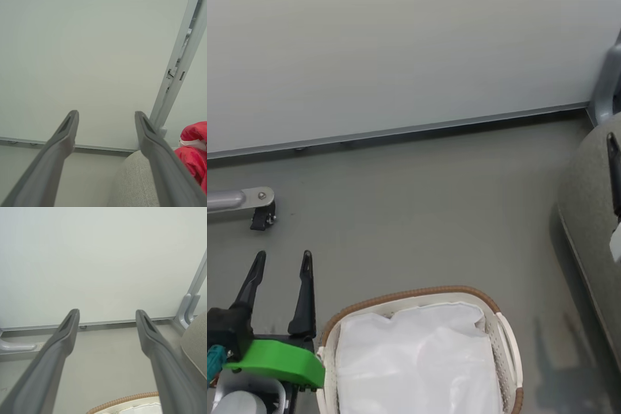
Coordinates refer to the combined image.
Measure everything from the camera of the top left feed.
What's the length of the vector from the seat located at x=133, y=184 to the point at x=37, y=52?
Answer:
50.0 cm
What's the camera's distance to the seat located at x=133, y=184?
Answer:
31.1 cm
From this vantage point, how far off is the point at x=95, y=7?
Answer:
43.0 cm
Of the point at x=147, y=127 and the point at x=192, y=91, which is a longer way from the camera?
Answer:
the point at x=192, y=91
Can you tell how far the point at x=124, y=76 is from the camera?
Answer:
54.0 cm
